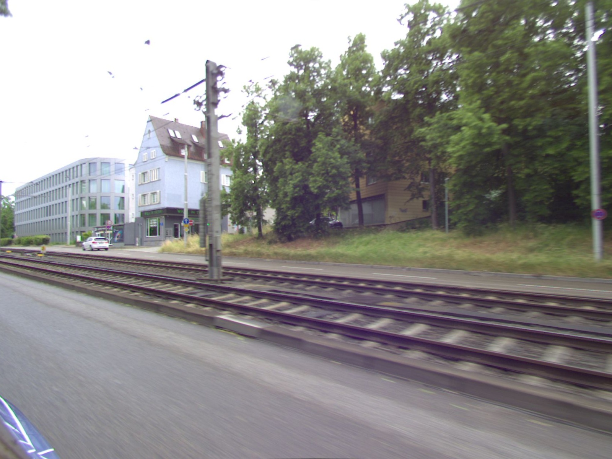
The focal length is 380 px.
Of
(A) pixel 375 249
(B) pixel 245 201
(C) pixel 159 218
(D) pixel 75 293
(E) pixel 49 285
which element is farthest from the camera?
(C) pixel 159 218

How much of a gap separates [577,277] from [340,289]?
9.78 metres

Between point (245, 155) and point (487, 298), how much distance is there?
84.4 ft

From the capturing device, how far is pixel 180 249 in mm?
37762

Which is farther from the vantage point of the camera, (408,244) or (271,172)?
(271,172)

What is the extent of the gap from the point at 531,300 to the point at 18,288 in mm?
14289

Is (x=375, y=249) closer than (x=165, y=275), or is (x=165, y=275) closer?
(x=165, y=275)

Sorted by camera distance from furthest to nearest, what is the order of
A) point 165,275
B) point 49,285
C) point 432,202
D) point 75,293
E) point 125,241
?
point 125,241, point 432,202, point 165,275, point 49,285, point 75,293

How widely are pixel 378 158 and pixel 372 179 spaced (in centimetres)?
587

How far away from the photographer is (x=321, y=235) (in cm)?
2816

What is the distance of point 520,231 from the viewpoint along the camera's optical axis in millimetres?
19718

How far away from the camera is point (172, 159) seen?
51.0 meters

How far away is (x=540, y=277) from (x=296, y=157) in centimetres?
1861

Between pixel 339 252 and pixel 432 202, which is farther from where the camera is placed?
pixel 432 202

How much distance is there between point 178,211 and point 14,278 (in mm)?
35592

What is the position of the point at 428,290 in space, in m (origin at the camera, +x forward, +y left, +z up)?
(10.38, -3.37, -1.63)

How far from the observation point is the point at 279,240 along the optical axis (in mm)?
30281

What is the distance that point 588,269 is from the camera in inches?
560

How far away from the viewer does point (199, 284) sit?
1263 cm

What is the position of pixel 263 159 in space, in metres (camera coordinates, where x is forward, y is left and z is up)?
(36.29, 3.98, 6.42)

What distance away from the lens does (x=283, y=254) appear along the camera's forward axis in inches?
1026

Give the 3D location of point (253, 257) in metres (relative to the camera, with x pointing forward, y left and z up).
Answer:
(28.37, 3.87, -1.98)

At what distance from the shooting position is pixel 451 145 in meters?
20.5
